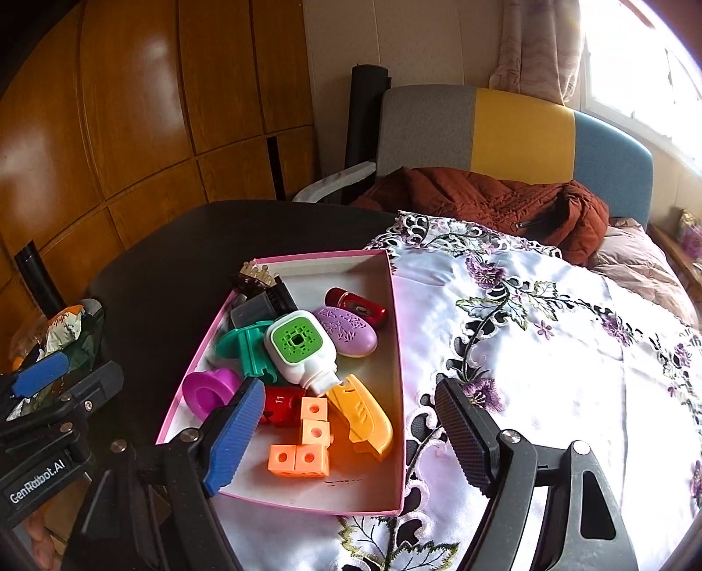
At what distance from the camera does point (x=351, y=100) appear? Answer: 95.5 cm
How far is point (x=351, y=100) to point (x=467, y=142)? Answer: 57.7 cm
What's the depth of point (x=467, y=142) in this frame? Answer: 74.5 cm
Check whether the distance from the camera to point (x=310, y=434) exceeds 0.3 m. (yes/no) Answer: No
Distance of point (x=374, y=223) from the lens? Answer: 48.1 cm
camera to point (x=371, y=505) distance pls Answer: 14.6 cm
